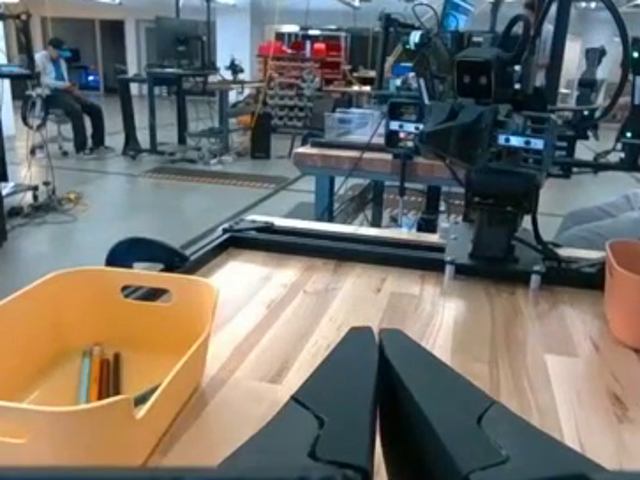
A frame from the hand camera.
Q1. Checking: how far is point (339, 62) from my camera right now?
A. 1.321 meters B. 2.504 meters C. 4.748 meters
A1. C

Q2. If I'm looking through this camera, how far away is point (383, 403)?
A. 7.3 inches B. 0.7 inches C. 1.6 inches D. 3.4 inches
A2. D

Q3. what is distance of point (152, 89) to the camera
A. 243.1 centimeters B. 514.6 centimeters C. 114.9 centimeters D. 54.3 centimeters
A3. B

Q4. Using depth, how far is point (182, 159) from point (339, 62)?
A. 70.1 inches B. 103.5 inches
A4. A

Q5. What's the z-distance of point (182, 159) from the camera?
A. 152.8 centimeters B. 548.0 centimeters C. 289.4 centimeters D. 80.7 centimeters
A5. B

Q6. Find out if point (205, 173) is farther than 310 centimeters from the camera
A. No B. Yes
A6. B

